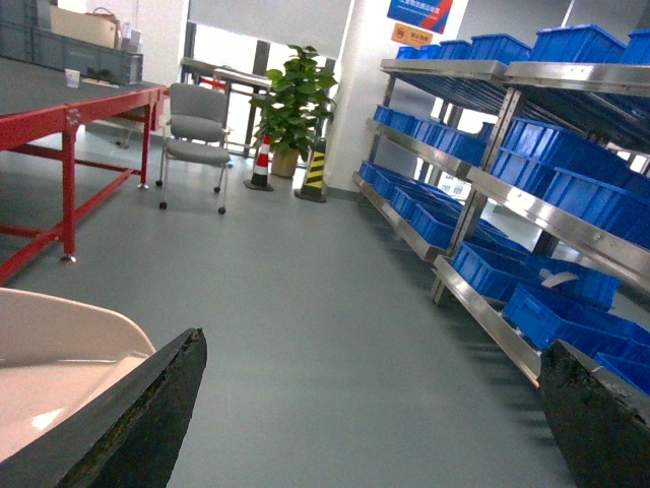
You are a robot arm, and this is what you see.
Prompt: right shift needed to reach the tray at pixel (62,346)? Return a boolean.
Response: false

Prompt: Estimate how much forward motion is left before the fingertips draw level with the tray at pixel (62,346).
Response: 11.7 cm

